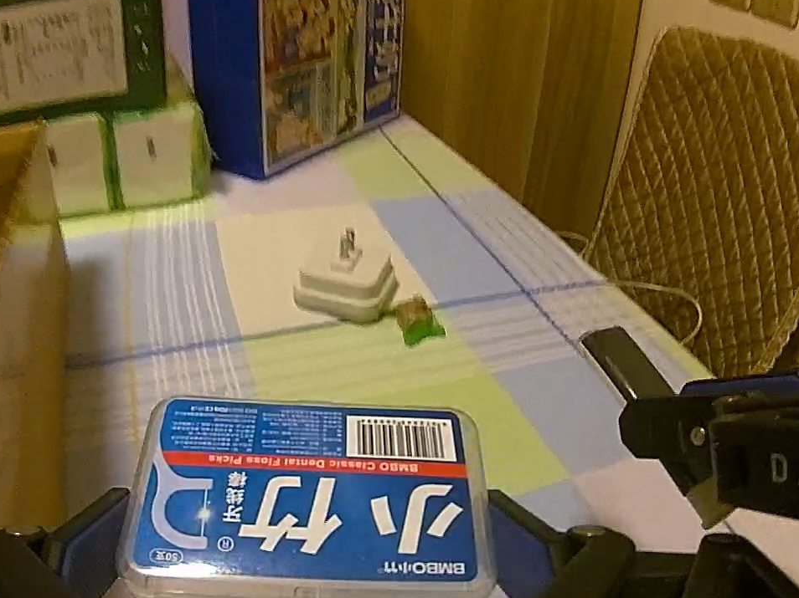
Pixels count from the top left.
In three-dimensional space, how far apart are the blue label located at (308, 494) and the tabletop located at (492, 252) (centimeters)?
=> Roughly 42.9 cm
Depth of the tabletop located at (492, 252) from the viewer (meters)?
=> Roughly 0.518 m
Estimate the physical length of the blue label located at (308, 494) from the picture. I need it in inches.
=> Roughly 2.9 in
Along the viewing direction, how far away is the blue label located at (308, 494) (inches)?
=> Roughly 5.3 in
